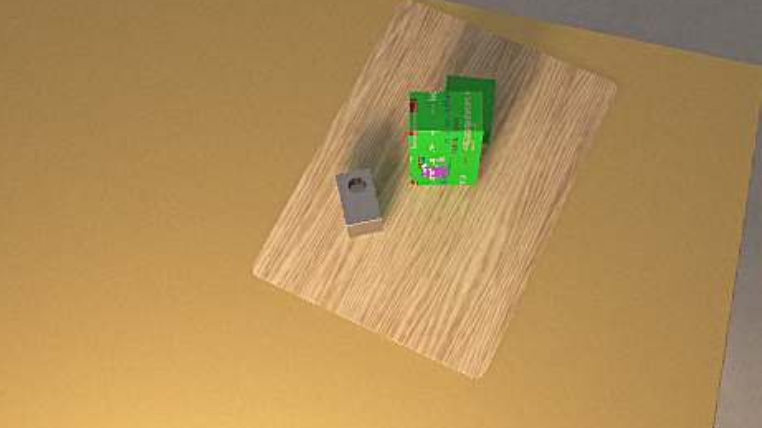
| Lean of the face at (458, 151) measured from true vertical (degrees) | 0 |
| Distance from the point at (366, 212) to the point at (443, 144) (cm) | 11.7 |
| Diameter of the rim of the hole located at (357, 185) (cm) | 2.0 |
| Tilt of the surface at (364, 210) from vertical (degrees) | 90 |
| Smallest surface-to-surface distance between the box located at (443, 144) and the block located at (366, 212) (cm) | 4.2 |
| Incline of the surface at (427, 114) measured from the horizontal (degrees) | 0 |
